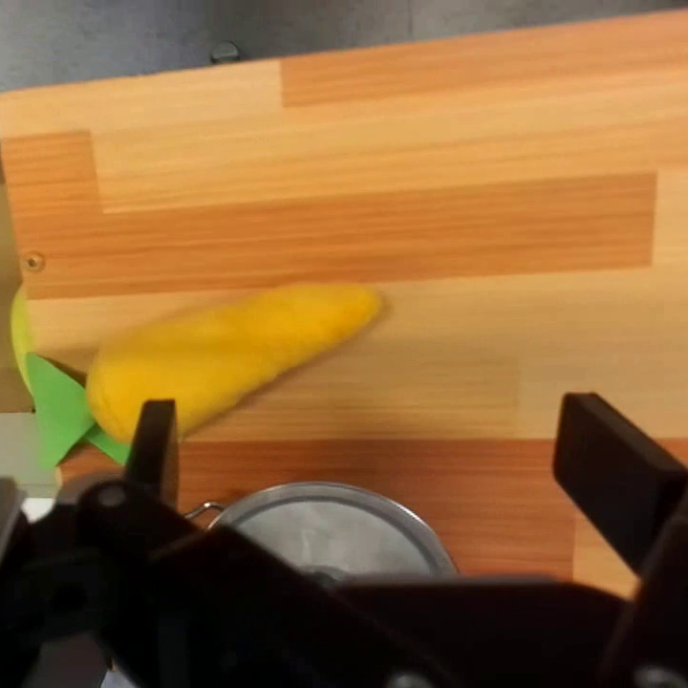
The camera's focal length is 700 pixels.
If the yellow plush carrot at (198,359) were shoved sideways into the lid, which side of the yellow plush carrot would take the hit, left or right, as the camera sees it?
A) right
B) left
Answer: A
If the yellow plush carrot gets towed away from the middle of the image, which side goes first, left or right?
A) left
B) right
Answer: A
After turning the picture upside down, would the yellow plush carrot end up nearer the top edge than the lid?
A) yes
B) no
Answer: B
